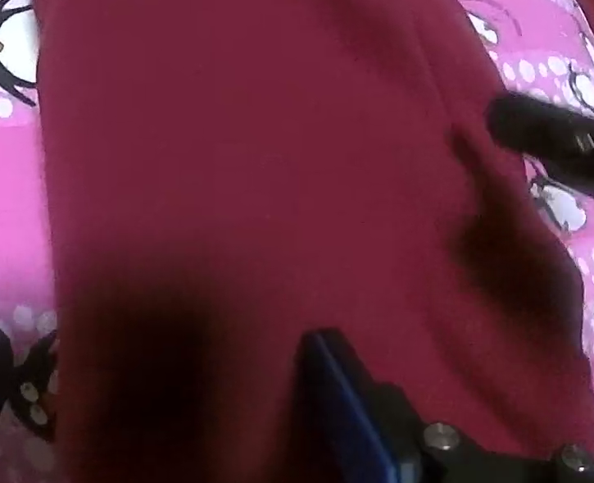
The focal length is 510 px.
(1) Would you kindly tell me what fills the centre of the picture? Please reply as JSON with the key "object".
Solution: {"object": "dark red fabric"}
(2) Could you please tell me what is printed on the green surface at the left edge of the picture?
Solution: The surface at the left edge is actually pink rather than green, and it is printed with white spots and black and white figures.
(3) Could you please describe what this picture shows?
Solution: A piece of dark red fabric lies on a pink patterned surface with white spots and cartoon-like figures, with dark gripper parts reaching in from the right and bottom edges.
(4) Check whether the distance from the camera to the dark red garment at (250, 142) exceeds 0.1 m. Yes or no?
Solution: Yes
